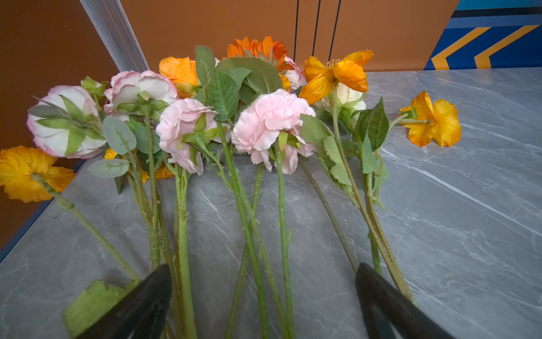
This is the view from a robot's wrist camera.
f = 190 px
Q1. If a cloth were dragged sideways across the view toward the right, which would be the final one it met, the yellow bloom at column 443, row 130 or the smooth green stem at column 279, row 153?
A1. the yellow bloom

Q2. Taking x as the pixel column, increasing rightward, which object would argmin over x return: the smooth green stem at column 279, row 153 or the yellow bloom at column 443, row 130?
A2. the smooth green stem

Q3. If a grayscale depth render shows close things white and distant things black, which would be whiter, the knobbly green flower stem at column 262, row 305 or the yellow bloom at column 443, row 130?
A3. the knobbly green flower stem

